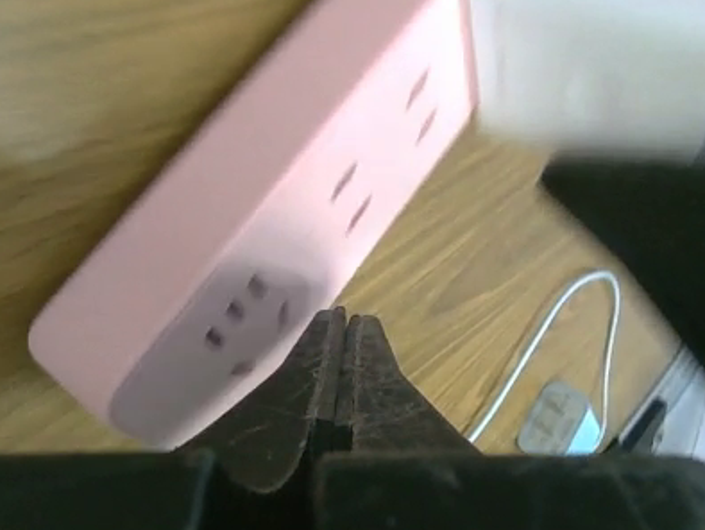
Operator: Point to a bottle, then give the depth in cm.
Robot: No bottle in view, so I can't say.
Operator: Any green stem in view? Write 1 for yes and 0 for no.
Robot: 0
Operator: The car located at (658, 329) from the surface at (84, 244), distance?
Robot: The camera can't see the car from here.
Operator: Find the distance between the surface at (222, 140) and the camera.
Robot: Looks like 14.1 cm.
